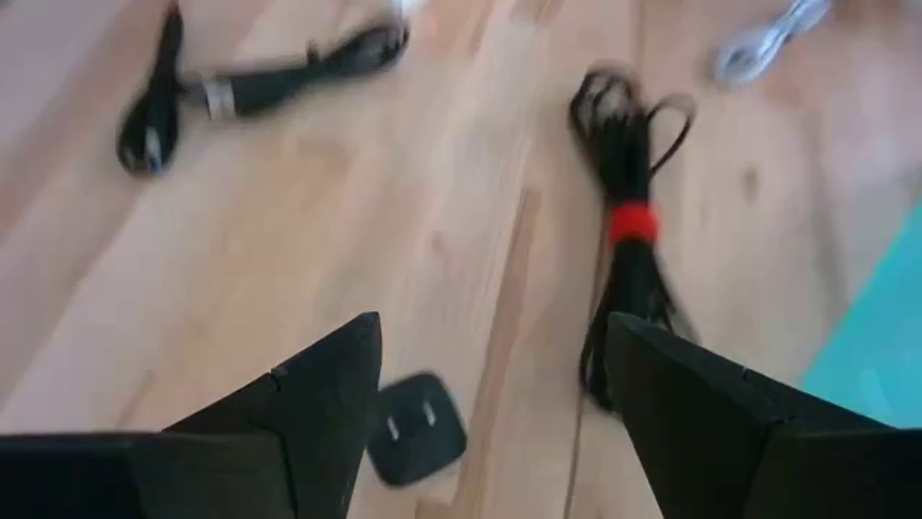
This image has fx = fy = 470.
the move, not forward, that aims the claw at the bin at column 879, row 361? In centimeters, please. Format: JSON Count right and up as positive.
Answer:
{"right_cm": 19.1, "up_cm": -6.9}
Along the gripper's pointing direction, how far is the fingertip plane from the bin at column 879, row 361? In centimeters, please. Format: JSON
Answer:
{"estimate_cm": 9.6}
